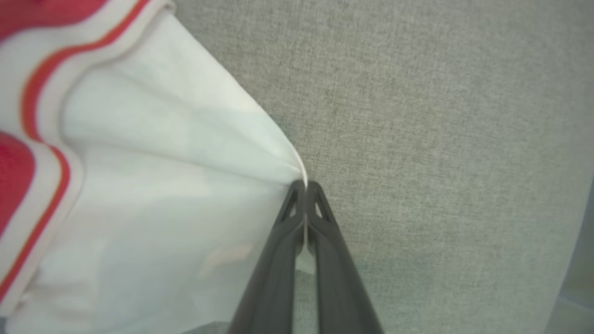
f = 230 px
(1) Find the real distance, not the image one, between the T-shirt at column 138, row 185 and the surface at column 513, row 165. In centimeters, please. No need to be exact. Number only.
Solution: 18
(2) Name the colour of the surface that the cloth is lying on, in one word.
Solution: Grey
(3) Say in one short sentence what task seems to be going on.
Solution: The gripper seems to be pinching the edge of a piece of fabric, perhaps to fold or move it.
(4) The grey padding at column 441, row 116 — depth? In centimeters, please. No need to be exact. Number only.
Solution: 11
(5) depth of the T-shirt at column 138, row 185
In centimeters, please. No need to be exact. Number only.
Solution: 8
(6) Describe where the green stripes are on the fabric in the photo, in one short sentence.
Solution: The stripes on the fabric are red, not green, and they run along the bands at the left of the photo.
